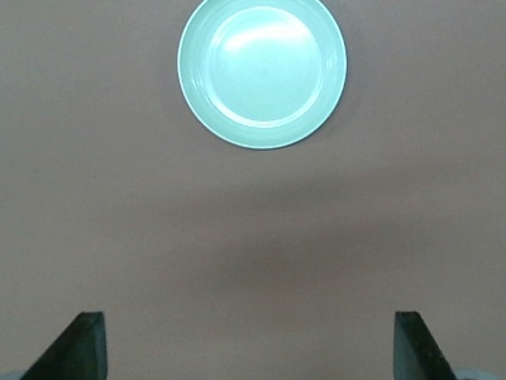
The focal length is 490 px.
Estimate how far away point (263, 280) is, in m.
0.628
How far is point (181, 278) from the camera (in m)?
0.630
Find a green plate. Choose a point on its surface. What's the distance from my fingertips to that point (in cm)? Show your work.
Where the fingertips would meet: pixel (251, 322), depth ≈ 16.4 cm
Green plate: pixel (262, 62), depth ≈ 58.5 cm
Forward = object depth - fingertip depth = 58.5 - 16.4 = 42.1 cm
Right of the fingertips ≈ -1.3 cm
Down from the fingertips ≈ -15.1 cm
Total distance = √(forward² + right² + down²) = √(42.1² + (-1.3)² + (-15.1)²) = 44.7 cm
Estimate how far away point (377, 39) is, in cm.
58.8
